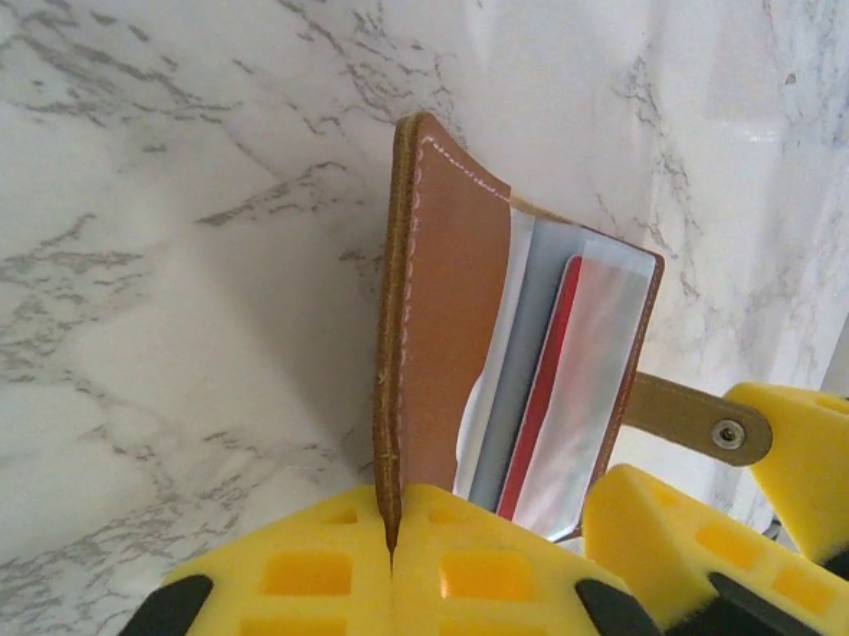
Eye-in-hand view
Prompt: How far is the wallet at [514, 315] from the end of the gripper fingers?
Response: approx. 63 millimetres

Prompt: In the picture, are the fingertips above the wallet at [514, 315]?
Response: no

